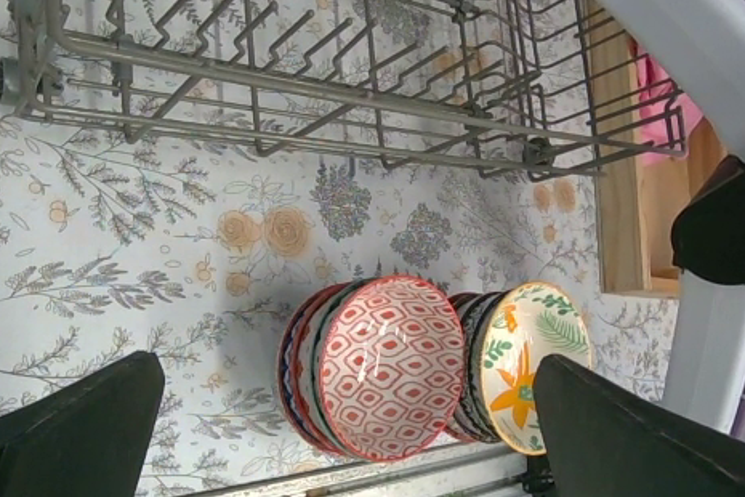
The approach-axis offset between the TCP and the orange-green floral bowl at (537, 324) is 20.8 centimetres.
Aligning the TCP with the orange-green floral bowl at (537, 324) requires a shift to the right.
